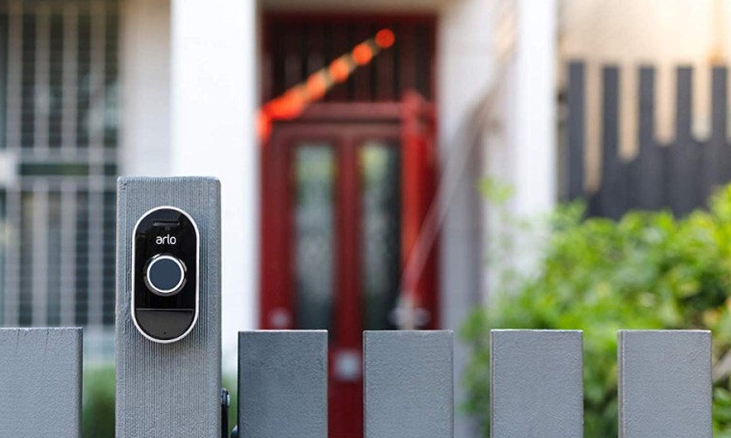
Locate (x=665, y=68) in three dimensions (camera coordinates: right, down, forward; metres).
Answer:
(1.88, -0.94, 5.62)

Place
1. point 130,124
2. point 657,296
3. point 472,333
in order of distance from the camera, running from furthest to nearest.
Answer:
1. point 130,124
2. point 472,333
3. point 657,296

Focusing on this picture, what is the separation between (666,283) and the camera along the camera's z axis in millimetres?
3516

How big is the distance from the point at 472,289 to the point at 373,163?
1031 millimetres

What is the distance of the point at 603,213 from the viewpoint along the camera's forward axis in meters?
4.67

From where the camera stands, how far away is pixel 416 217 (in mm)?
5477

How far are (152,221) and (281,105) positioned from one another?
4504mm

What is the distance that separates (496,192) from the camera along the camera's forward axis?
4369mm

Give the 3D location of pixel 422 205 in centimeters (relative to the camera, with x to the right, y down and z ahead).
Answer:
(36, -9, 557)

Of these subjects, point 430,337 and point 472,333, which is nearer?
point 430,337

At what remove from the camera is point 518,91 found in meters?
4.68

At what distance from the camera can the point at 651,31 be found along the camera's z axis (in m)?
5.70

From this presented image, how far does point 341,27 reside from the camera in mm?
5793

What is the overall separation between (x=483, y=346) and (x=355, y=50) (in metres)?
2.31

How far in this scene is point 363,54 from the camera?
5777 millimetres

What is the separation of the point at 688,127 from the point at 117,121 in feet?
10.6

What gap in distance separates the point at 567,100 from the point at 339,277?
6.27ft

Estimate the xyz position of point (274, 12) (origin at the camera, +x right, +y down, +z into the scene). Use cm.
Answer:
(-58, -131, 568)

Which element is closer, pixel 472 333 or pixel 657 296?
pixel 657 296

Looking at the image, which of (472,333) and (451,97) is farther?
(451,97)

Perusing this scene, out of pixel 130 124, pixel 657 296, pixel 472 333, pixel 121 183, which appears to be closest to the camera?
pixel 121 183

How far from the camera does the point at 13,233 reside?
5246 mm

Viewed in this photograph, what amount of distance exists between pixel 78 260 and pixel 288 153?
58.0 inches
